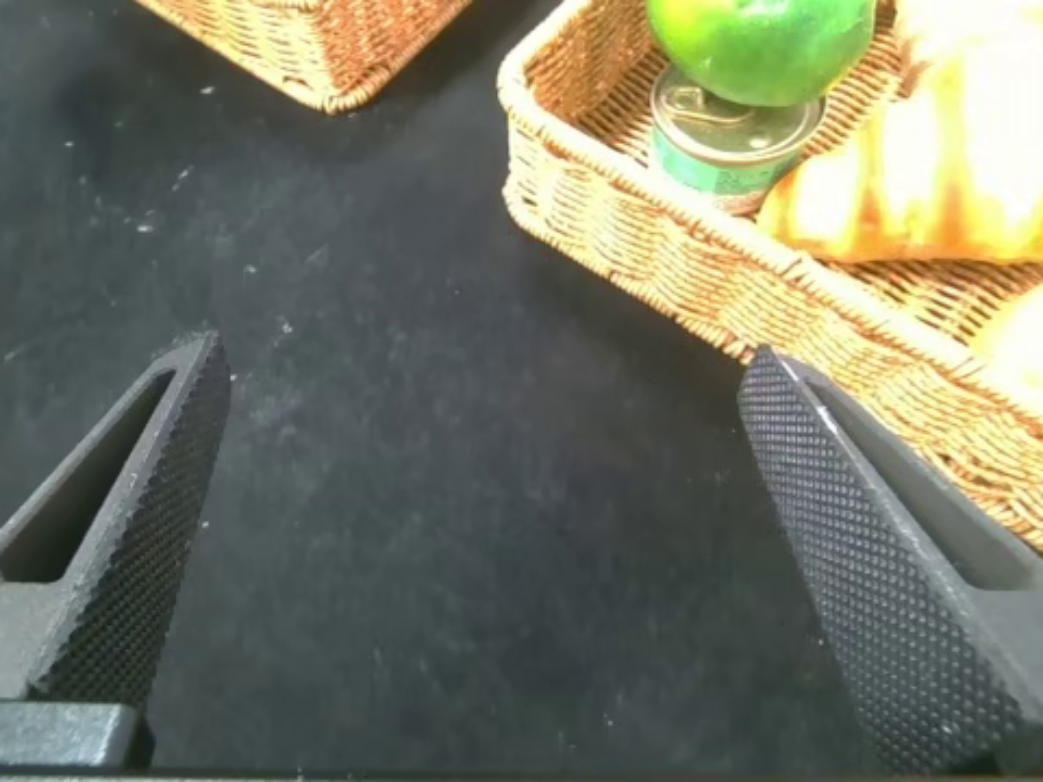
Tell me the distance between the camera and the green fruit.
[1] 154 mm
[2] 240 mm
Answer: 2
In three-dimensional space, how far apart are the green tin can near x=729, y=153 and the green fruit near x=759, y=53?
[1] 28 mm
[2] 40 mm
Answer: 2
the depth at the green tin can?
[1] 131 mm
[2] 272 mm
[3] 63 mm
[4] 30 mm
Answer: 2
